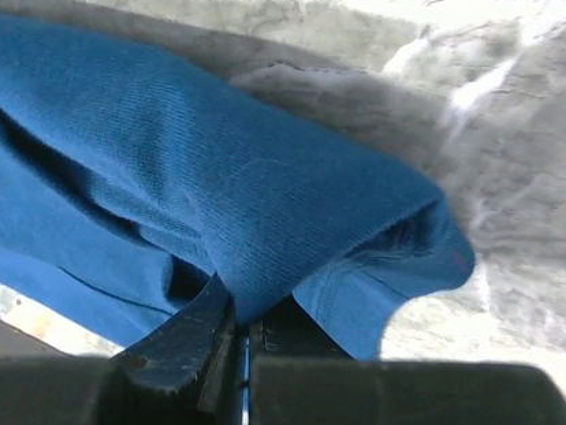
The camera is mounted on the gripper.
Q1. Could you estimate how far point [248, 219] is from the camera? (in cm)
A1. 10.3 centimetres.

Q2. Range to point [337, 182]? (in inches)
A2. 4.3 inches.

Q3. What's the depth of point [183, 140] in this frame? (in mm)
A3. 112 millimetres.

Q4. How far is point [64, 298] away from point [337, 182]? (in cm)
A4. 21.1 centimetres.

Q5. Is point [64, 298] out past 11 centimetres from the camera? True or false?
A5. True.

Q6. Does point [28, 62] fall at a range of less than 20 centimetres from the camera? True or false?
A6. True.

